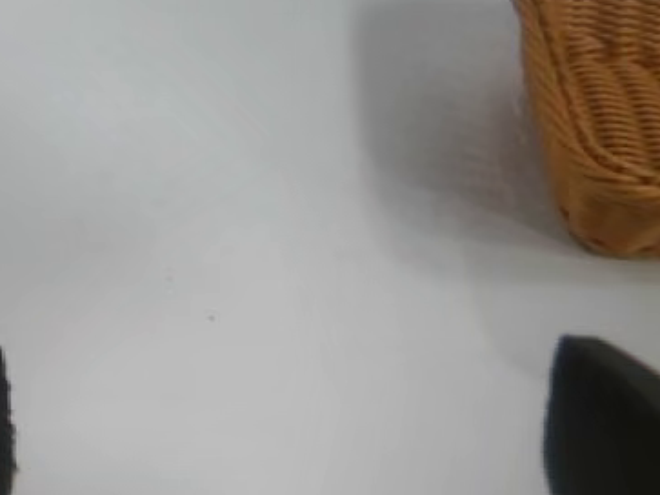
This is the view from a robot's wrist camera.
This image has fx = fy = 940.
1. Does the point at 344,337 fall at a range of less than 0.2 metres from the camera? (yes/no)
No
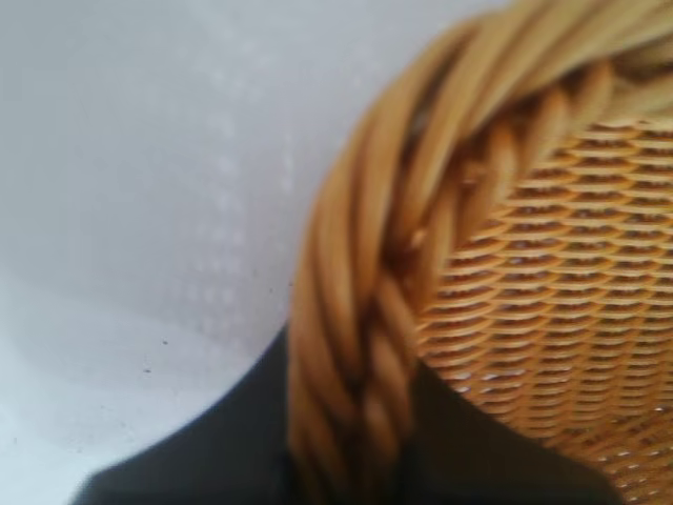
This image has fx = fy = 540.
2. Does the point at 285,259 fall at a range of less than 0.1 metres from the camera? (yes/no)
No
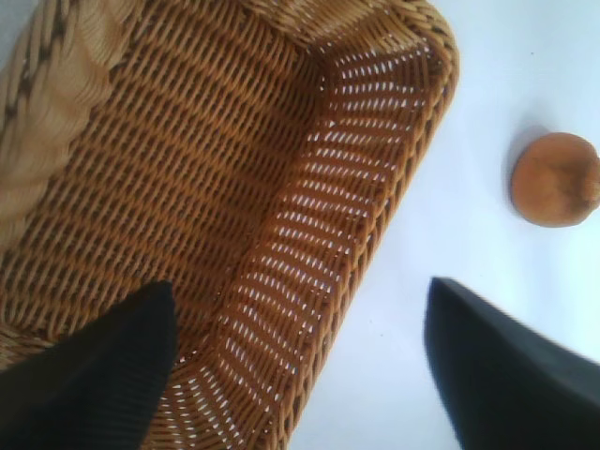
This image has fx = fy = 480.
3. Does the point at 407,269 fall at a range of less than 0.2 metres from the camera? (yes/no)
No
